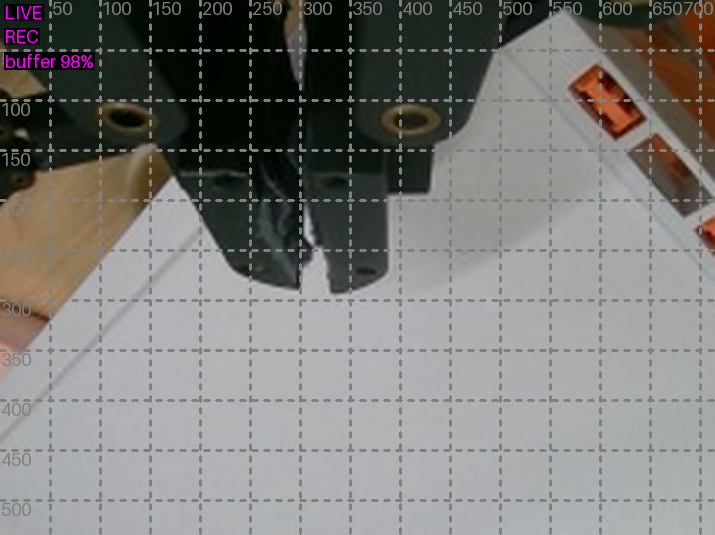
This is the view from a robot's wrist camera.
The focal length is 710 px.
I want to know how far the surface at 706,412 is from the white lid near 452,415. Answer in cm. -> Around 4.4 centimeters.
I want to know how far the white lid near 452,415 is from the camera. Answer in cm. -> Roughly 13.3 centimeters from the viewpoint.
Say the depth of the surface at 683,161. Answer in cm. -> I'd say 9.5 centimeters.
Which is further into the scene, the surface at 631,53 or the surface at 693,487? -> That's the surface at 693,487.
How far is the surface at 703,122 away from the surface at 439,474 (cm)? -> They're about 8.3 centimeters apart.
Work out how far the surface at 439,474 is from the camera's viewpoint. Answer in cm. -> I'd say 14.3 centimeters.
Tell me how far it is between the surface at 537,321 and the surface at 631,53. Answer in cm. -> About 4.5 centimeters apart.
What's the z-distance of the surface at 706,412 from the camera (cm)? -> Close to 11.4 centimeters.
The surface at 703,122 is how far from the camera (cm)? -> Somewhere near 10.3 centimeters.
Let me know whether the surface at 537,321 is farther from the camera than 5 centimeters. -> yep
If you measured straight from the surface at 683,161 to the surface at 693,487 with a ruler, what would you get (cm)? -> Around 6.2 centimeters, point to point.
